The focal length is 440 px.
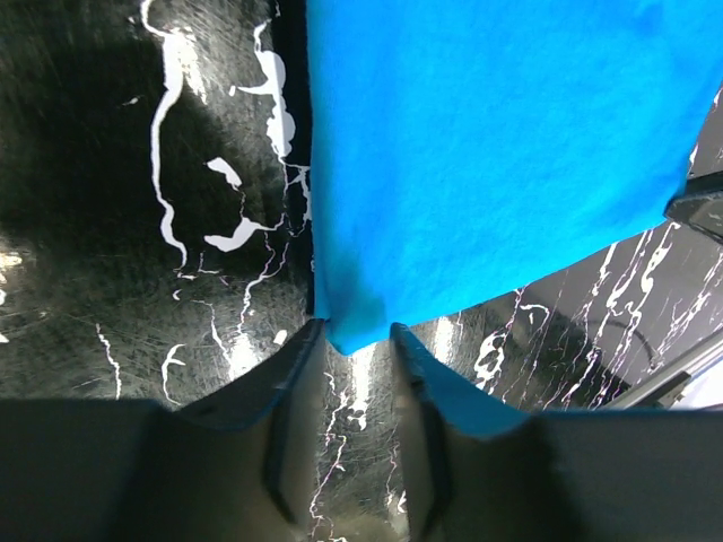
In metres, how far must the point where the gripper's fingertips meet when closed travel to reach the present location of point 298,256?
0.033

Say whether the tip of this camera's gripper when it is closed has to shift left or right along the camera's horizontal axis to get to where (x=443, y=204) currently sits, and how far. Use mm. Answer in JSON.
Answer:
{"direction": "right", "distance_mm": 29}

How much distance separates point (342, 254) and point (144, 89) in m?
0.070

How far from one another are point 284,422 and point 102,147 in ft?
0.262

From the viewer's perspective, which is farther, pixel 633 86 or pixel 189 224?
pixel 633 86

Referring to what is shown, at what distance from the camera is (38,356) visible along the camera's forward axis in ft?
0.399

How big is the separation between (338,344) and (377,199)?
2.20 inches

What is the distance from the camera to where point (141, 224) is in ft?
0.388

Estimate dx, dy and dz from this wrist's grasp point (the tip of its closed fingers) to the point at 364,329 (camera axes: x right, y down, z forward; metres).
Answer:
(0.002, 0.000, 0.011)

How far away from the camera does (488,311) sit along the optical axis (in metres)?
0.236

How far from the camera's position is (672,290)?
0.386 m

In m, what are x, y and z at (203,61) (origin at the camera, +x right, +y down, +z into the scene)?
(-0.039, -0.052, 0.107)

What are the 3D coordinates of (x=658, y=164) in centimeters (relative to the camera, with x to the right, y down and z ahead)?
(14.4, -5.4, 21.3)

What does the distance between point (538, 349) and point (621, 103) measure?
0.561 ft

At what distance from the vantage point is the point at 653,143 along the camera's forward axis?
20.3cm

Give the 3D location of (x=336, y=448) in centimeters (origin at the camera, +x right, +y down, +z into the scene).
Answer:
(-1.4, 9.0, 22.7)

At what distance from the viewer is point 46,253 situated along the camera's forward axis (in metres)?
0.110

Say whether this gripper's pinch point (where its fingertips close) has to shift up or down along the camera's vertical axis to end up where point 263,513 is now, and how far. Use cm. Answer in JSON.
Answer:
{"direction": "down", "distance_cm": 1.8}

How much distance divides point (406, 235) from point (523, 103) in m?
0.060

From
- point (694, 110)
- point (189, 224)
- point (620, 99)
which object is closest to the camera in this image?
point (189, 224)

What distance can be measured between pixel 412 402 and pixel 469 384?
0.014 m

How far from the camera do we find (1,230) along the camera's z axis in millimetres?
102

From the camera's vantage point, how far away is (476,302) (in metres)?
0.185

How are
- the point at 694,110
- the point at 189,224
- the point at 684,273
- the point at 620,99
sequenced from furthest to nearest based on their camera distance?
the point at 684,273
the point at 694,110
the point at 620,99
the point at 189,224

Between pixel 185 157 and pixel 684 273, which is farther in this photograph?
pixel 684 273

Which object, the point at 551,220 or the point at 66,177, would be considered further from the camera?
the point at 551,220

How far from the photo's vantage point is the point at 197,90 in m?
0.109
